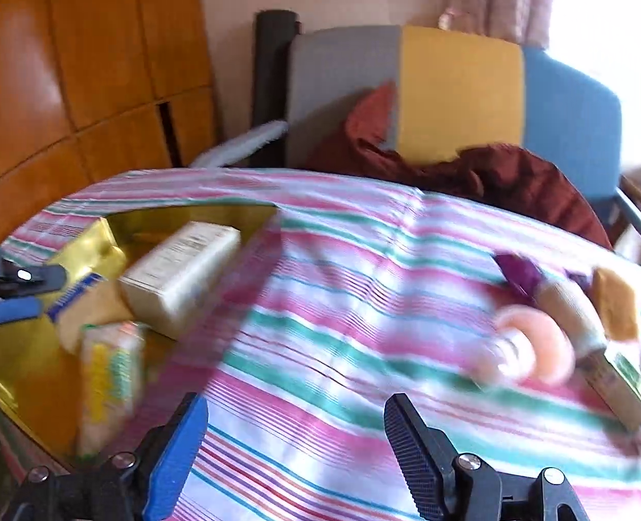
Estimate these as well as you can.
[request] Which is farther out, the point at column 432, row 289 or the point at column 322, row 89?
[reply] point at column 322, row 89
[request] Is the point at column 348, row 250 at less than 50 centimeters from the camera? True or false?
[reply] True.
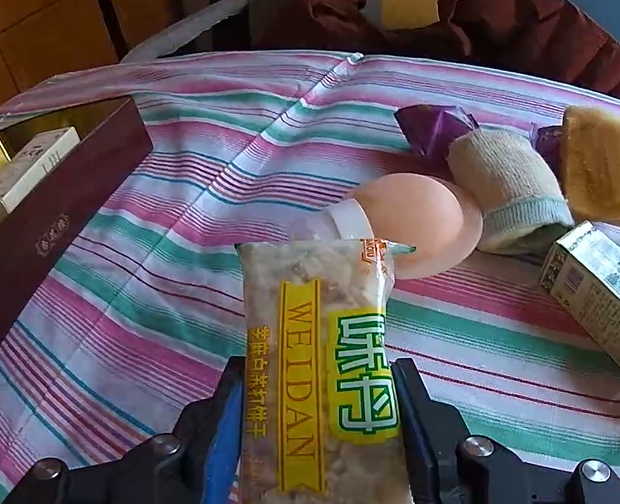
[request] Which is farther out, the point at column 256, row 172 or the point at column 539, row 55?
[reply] point at column 539, row 55
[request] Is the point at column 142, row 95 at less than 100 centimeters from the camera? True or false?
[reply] True.
